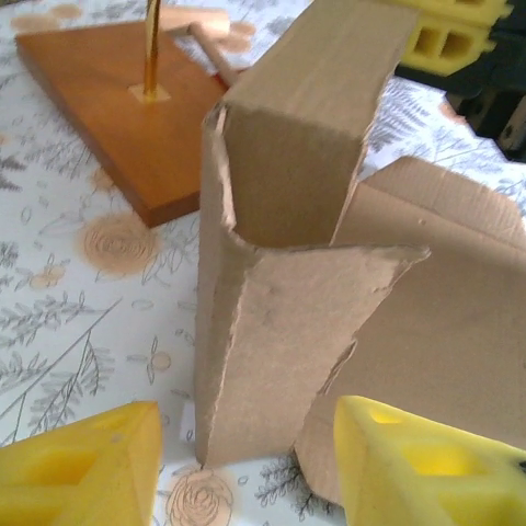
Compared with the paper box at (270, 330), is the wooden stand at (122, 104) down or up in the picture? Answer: up
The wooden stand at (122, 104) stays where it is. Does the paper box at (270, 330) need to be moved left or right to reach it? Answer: left
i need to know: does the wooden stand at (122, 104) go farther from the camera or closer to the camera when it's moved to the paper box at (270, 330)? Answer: closer
